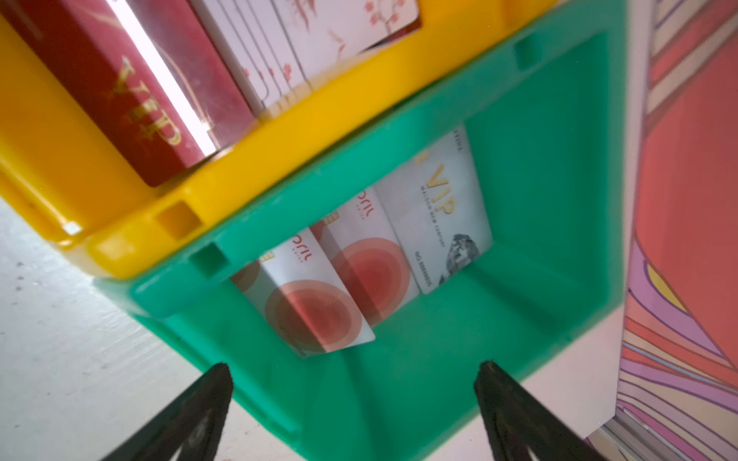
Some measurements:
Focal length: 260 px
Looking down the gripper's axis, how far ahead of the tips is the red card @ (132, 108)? Approximately 43 millimeters
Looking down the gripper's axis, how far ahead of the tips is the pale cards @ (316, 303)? Approximately 46 millimeters
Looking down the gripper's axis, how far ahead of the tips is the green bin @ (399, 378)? Approximately 24 millimeters
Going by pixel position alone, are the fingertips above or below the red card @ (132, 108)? Below
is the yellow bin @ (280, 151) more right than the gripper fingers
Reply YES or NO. NO
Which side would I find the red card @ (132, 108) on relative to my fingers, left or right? Left
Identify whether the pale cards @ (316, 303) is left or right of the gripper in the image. Left
